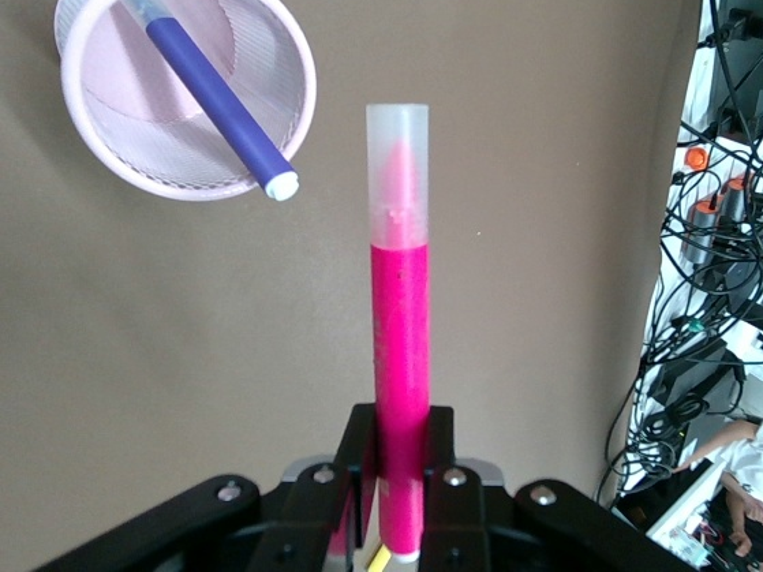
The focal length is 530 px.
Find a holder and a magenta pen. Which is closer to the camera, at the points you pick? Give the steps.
Holder: at (116, 148), depth ≈ 20.6 cm
Magenta pen: at (399, 354), depth ≈ 13.6 cm
Depths: 13.6 < 20.6
Closer to the camera: magenta pen
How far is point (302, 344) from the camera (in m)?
0.420
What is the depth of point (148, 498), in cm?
39.6
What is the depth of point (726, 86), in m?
0.598
